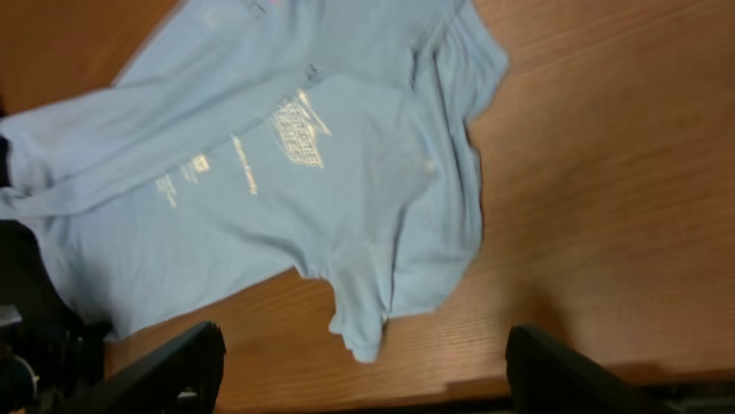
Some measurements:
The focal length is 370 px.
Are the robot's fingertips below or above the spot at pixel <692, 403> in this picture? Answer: above
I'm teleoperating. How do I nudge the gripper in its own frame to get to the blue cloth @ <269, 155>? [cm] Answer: left 10.3 centimeters, then down 4.5 centimeters, then forward 30.9 centimeters
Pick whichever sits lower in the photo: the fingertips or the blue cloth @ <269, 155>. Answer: the fingertips
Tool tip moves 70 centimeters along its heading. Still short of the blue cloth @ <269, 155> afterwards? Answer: no
